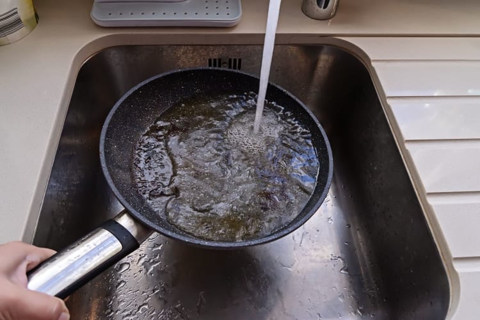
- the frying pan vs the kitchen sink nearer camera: the frying pan
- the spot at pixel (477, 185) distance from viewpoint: 599 mm
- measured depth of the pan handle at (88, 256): 492 mm
